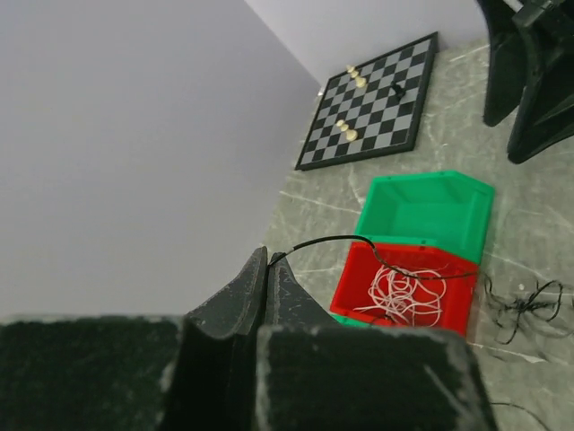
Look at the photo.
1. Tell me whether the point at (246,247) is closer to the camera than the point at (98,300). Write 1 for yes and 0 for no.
0
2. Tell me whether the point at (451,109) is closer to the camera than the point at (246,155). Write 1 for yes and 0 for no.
1
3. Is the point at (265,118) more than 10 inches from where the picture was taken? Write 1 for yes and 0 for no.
1
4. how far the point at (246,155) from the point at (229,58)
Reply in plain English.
The straight-line distance between the point at (246,155) and the point at (229,58) is 9.1 inches.
